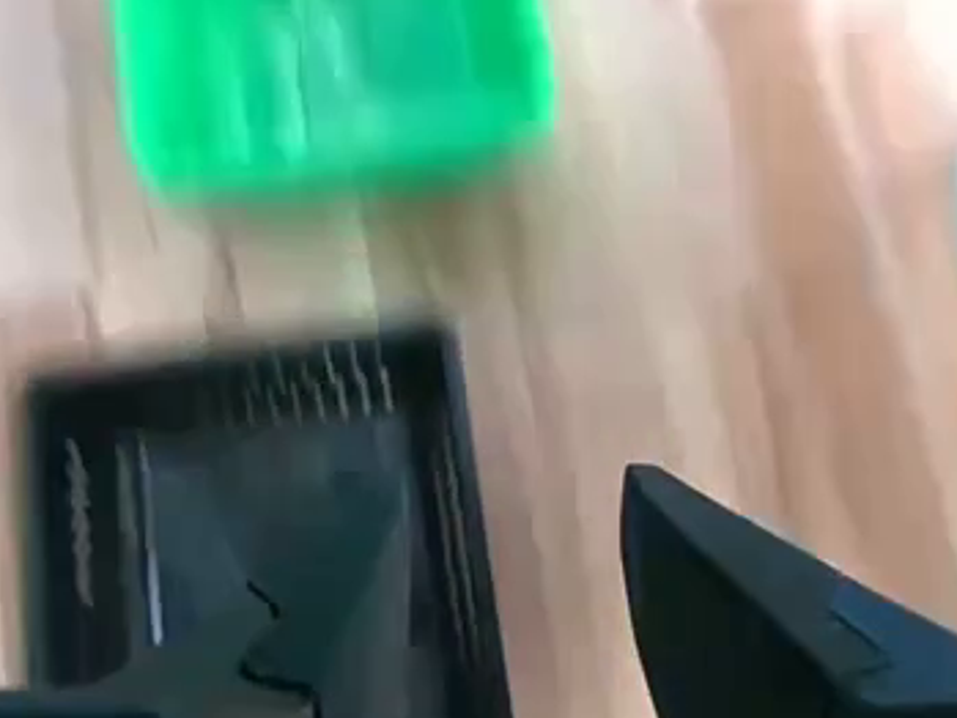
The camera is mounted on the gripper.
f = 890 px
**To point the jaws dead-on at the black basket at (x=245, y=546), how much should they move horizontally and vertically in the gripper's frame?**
Left 69 millimetres / down 95 millimetres

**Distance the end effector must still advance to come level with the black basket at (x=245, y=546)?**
137 millimetres

